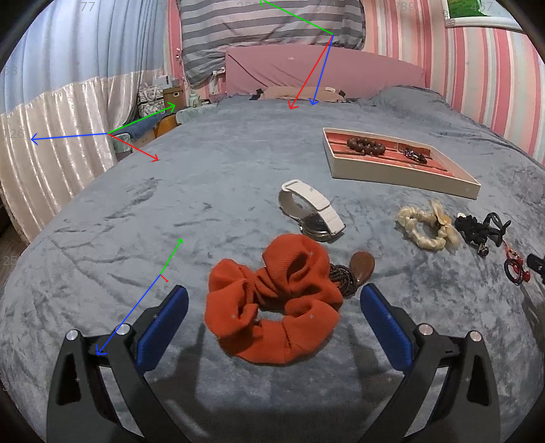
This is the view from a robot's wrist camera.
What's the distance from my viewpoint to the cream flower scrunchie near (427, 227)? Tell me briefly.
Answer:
It's about 0.214 m away.
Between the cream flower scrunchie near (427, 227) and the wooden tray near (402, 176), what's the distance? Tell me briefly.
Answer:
About 0.115 m apart.
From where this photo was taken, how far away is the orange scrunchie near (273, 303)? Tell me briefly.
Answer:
That's 0.141 m.
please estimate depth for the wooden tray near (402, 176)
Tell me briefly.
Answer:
The depth is 0.292 m.
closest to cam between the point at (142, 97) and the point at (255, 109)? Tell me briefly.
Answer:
I'd say the point at (255, 109).
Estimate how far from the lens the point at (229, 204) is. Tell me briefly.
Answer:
Roughly 0.266 m.
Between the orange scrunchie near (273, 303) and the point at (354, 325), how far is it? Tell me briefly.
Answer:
Just about 0.064 m.
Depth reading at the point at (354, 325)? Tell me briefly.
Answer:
Depth: 0.136 m.
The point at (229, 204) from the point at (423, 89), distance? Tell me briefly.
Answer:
Roughly 2.102 m.
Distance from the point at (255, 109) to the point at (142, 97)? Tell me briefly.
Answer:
My estimate is 1.382 m.
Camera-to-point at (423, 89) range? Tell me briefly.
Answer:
Maybe 1.244 m.
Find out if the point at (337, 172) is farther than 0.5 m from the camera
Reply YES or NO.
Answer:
NO
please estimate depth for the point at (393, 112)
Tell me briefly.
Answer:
About 1.121 m.
